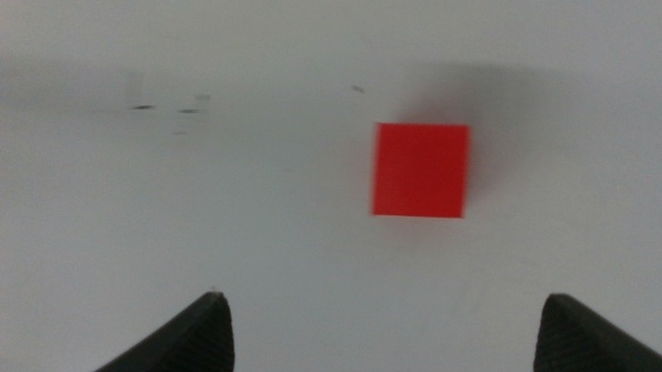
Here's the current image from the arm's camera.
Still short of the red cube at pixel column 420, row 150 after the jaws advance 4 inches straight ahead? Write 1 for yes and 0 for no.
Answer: 1
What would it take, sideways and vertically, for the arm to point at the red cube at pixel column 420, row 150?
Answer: 1.1 inches right and 0.1 inches up to line up with the red cube at pixel column 420, row 150.
